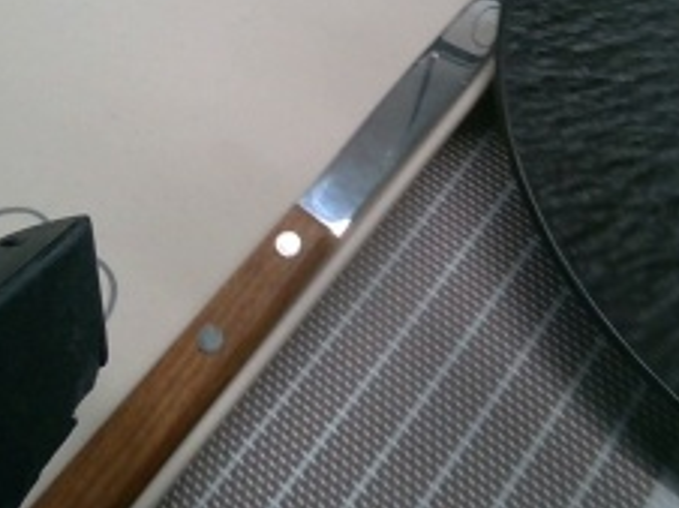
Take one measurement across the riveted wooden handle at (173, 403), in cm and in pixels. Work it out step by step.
Actual size: about 1.4 cm
Endpoints: (145, 378), (195, 422)
Apparent size = sqrt((195 - 145)^2 + (422 - 378)^2) = 67 px
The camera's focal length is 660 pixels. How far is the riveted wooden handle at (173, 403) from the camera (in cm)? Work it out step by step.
Distance = focal length * actual size / apparent size = 660 * 1.4 / 67 = 13.8 cm
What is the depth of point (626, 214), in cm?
14.5
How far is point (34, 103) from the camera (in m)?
0.186
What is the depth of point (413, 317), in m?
0.157
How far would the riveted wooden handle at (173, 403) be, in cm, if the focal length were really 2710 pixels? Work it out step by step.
Distance = focal length * actual size / apparent size = 2710 * 1.4 / 67 = 56.6 cm
